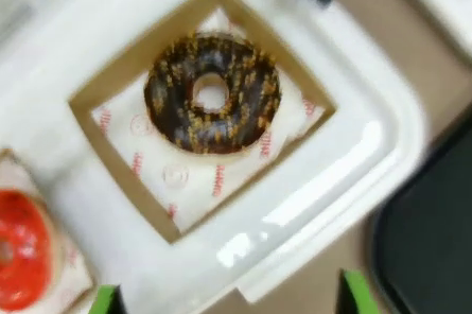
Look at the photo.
- When the chocolate-iced donut @ <197, 59> is pulled away from the red donut @ <6, 256>, which side of the chocolate-iced donut @ <197, 59> goes first, right or left?
- right
- With scissors working up from the picture's bottom, which of the chocolate-iced donut @ <197, 59> or the red donut @ <6, 256> do they reach first?
- the red donut
- Suppose the image is a map with north at the bottom. Is the chocolate-iced donut @ <197, 59> north of the red donut @ <6, 256>?
- no
- From the camera's view, which side of the chocolate-iced donut @ <197, 59> should you push, left or right, to slide it toward the red donut @ <6, 256>?
- right
